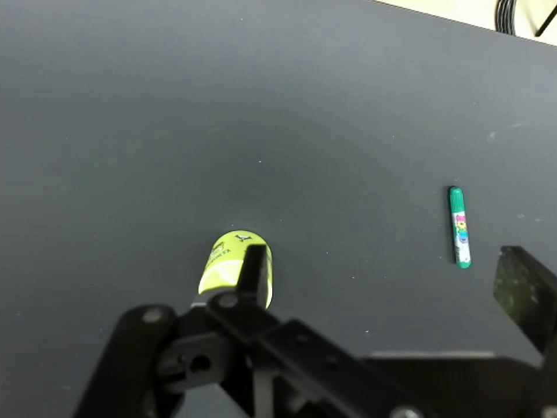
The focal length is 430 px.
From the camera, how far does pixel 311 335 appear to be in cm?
9.4

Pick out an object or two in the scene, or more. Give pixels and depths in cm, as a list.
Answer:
- slim green-and-white plastic-looking marker [461, 232]: 57.0 cm

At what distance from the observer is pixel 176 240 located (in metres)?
0.59

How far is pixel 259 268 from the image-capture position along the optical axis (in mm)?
137

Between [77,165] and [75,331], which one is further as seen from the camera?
[75,331]

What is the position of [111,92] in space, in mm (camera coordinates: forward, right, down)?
(526, -200, -140)

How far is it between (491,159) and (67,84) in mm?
542

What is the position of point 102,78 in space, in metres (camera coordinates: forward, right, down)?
(0.521, -0.208, -0.155)

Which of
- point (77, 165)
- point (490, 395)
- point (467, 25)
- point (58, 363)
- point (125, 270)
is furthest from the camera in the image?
point (58, 363)

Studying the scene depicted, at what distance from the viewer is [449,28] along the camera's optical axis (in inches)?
19.82

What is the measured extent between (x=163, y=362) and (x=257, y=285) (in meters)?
0.04

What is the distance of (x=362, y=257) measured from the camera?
1.972 ft

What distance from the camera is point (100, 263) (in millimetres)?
601

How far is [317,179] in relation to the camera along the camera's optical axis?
1.846 feet

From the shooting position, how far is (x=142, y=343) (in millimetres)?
99

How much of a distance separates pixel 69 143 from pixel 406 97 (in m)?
0.42

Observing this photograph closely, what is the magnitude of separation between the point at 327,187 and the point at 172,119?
0.707 ft
